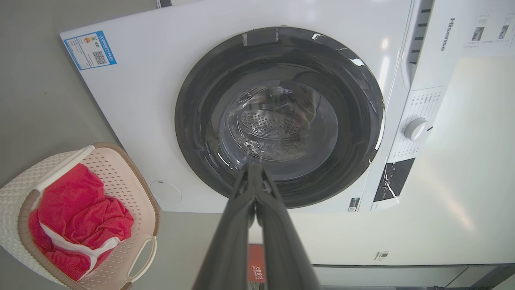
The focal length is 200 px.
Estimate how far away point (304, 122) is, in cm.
54.8
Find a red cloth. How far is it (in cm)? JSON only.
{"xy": [85, 214], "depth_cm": 45.6}
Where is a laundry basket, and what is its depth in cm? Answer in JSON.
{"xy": [102, 156], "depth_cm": 47.0}
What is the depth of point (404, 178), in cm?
63.4
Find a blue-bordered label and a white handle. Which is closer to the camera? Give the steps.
Blue-bordered label: at (88, 47), depth ≈ 48.9 cm
White handle: at (153, 239), depth ≈ 54.5 cm
Depths: 48.9 < 54.5
Closer to the camera: blue-bordered label
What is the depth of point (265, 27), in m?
0.42
